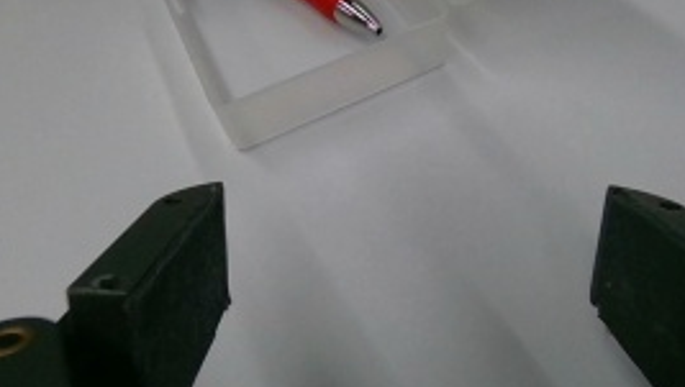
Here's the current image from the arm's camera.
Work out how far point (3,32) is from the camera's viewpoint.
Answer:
About 8.1 inches from the camera.
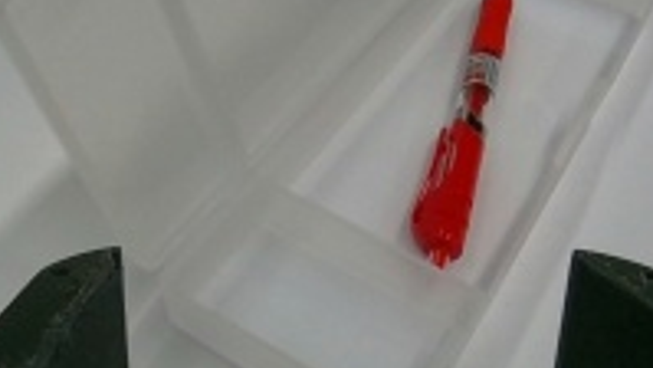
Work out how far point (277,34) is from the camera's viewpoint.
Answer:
About 8.0 inches from the camera.
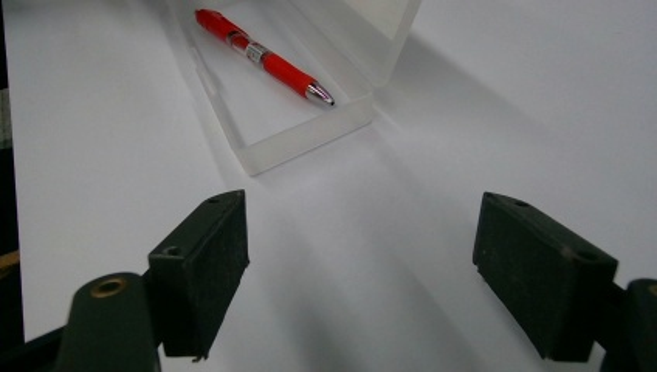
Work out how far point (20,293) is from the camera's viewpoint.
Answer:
About 5.7 inches from the camera.
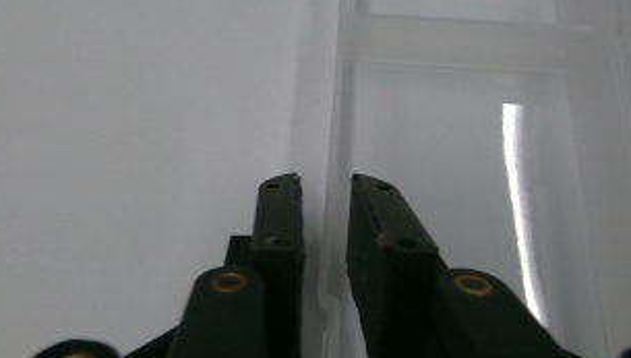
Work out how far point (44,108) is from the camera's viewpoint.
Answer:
About 5.1 inches from the camera.
